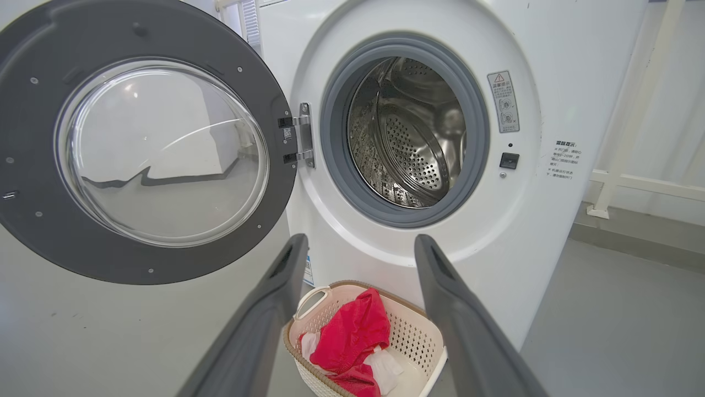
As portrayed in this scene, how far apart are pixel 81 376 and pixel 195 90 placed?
0.686 m

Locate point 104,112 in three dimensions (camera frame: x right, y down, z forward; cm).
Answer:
(-33.1, -11.1, 35.3)

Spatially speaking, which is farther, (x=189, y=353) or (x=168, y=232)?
(x=189, y=353)

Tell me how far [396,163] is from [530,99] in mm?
484

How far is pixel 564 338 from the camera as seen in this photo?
0.601 meters

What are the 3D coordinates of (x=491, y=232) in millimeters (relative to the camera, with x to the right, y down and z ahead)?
(219, 58, 420)

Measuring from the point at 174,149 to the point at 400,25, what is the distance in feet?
1.253

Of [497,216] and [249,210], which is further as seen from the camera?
[249,210]

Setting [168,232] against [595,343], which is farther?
[595,343]

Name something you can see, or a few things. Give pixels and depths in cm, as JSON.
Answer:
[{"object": "basket", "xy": [421, 331], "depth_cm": 52.7}, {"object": "white railing", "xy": [633, 182], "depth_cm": 85.7}, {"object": "drum", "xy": [413, 144], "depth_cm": 76.3}]

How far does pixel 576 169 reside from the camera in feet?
1.048

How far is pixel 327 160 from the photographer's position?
578mm

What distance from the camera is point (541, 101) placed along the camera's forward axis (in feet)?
1.042

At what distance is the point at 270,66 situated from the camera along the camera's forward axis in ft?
1.793

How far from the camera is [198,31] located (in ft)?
1.311

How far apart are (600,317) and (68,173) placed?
1.105 meters

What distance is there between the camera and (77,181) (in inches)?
14.02

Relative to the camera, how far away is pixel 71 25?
31.5 centimetres
